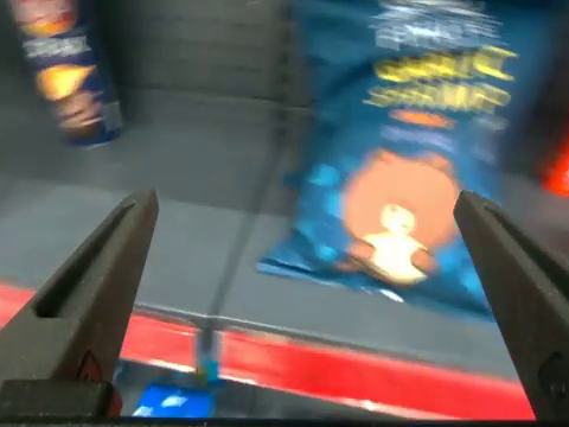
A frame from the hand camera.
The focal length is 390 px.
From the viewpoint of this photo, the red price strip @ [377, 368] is 300 millimeters away.
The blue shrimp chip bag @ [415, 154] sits 307 millimeters from the camera.
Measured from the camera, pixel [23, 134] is 508 millimeters away.
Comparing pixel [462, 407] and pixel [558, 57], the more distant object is pixel [558, 57].
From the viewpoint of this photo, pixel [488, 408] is 294 millimeters away.
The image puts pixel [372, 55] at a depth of 323 millimeters.
